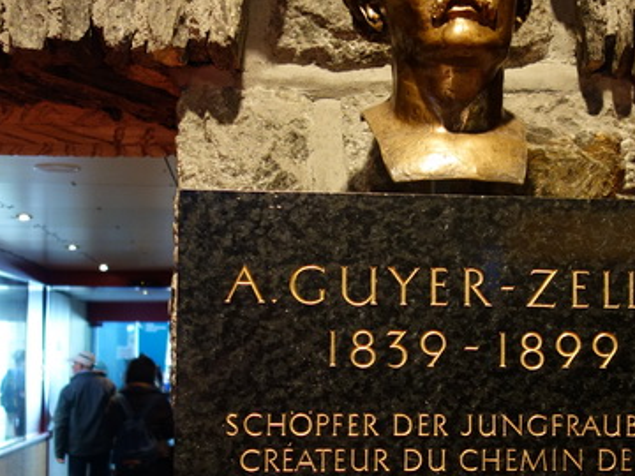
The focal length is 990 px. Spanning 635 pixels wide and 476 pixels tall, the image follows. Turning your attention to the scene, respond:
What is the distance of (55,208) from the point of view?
4.63 metres

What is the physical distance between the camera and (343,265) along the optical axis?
1.27 metres

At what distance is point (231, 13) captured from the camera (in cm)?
152

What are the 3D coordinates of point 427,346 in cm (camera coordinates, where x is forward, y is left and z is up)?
(126, -14, -14)

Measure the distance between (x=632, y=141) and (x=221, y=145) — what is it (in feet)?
2.17

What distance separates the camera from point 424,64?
57.4 inches

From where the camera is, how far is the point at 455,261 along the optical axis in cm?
126

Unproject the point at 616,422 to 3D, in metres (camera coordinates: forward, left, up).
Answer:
(1.24, -0.39, -0.24)

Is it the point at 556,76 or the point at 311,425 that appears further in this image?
the point at 556,76

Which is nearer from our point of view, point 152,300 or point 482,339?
point 482,339

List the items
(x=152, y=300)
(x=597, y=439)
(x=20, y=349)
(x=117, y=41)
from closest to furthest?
(x=597, y=439)
(x=117, y=41)
(x=20, y=349)
(x=152, y=300)

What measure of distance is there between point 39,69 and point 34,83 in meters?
0.08

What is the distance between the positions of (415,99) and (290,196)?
1.04ft

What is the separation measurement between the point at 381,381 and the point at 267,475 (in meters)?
0.18

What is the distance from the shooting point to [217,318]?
1.26 meters

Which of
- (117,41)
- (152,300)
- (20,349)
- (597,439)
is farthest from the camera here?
(152,300)

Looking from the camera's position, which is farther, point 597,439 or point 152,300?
point 152,300

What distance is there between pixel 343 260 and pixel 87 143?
3.26 ft

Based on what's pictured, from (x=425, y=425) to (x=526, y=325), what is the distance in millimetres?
182

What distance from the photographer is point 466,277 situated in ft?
4.14

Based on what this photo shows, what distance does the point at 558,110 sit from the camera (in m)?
1.61

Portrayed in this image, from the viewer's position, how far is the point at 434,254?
49.9 inches

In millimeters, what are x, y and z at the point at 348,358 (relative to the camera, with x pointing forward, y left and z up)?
(1257, -40, -154)
